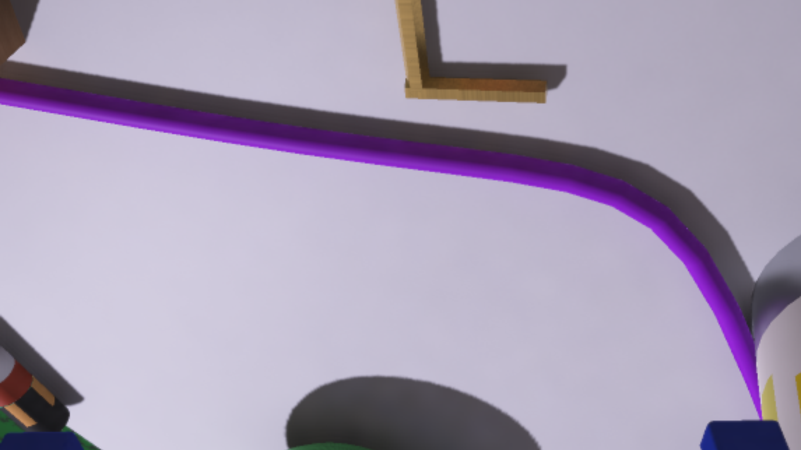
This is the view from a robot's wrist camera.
Question: what sideways move puts the gripper in line with the battery at pixel column 28, row 398? Use a full sentence.
Answer: Taken left-right from the claw, the battery at pixel column 28, row 398 is located 5.2 inches to the left.

Question: How far to go forward till I'm level with the hex key at pixel column 417, row 42? Use a full sentence.
Answer: Ignoring sideways offset, the hex key at pixel column 417, row 42 is ahead of the fingertips along the approach axis by 2.1 inches.

Question: Would the hand remain short of the battery at pixel column 28, row 398 following a 2 inches forward move along its axis? (yes/no)
Answer: Yes.

